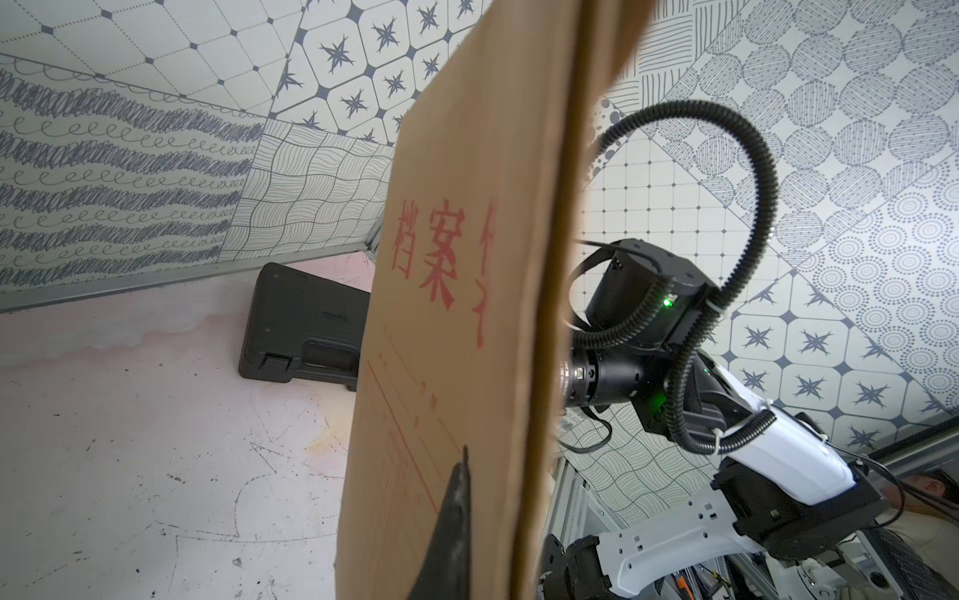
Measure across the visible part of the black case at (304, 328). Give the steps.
True size ≈ 17.8 cm
Opposite edges: (297, 377), (312, 275)
Size in pixels = √((312 − 297)² + (377 − 275)²) = 103 px
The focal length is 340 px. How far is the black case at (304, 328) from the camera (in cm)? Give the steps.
Depth = focal length × true size ÷ size in pixels = 340 × 17.8 ÷ 103 = 58.8 cm
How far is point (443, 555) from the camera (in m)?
0.064
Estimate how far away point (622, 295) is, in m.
0.231
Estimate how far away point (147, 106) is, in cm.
36.9
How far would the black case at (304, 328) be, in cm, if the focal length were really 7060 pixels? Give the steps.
Depth = focal length × true size ÷ size in pixels = 7060 × 17.8 ÷ 103 = 1220.1 cm
